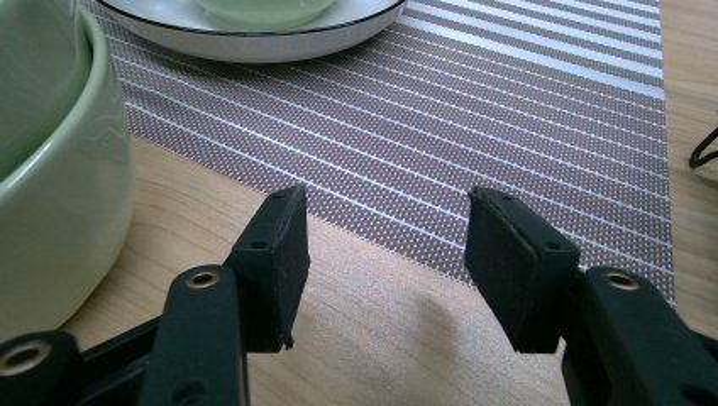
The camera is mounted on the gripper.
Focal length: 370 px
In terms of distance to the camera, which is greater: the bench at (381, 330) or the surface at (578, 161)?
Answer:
The surface at (578, 161)
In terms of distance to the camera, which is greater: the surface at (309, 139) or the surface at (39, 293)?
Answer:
The surface at (309, 139)
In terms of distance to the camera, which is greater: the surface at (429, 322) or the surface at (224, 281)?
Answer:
The surface at (429, 322)
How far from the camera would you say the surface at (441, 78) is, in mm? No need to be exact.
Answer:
About 194 mm
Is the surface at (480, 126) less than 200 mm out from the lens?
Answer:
Yep
